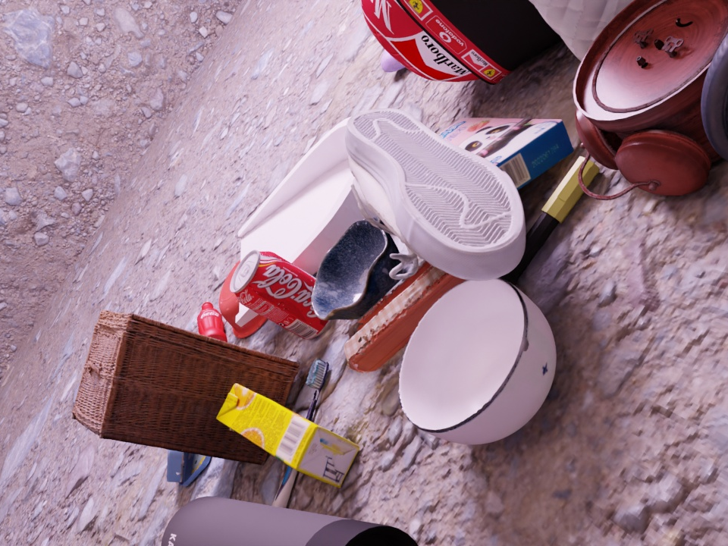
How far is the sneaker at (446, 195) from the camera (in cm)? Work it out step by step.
Edges: (345, 142), (525, 246)
Actual size across the line of sight ~ 16.2 cm
Size in the image = sqrt((525 - 345)**2 + (246 - 142)**2) = 208 px
Focal length ~ 700 px
Distance from the camera = focal length * actual size / size in the image = 700 * 16.2 / 208 = 54.5 cm
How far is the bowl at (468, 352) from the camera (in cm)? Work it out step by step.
Edges: (478, 280), (478, 445)
Actual size across the line of sight ~ 11.1 cm
Size in the image = 445 - 280 = 165 px
Distance from the camera = focal length * actual size / size in the image = 700 * 11.1 / 165 = 47.1 cm
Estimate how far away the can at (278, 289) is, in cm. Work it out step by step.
Edges: (235, 268), (328, 323)
Actual size across the line of sight ~ 11.5 cm
Size in the image = sqrt((328 - 235)**2 + (323 - 268)**2) = 108 px
Distance from the camera = focal length * actual size / size in the image = 700 * 11.5 / 108 = 74.5 cm
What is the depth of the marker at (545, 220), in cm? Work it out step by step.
Edges: (590, 161), (505, 280)
Actual size across the line of sight ~ 11.2 cm
Size in the image = sqrt((590 - 505)**2 + (280 - 161)**2) = 146 px
Distance from the camera = focal length * actual size / size in the image = 700 * 11.2 / 146 = 53.7 cm
